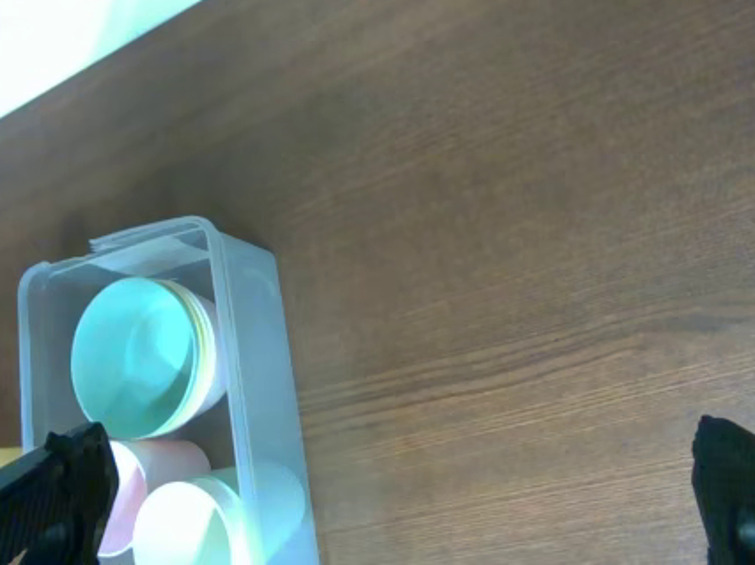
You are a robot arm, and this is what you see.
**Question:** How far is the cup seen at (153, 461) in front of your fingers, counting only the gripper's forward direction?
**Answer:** It's 225 mm.

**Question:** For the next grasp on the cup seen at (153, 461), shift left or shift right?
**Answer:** I'd say left.

